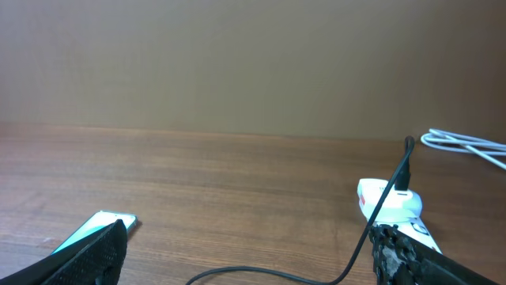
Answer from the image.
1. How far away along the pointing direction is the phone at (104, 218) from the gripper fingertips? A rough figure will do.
209 mm
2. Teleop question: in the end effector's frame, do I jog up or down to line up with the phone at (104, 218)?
down
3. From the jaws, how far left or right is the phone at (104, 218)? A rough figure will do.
left by 207 mm
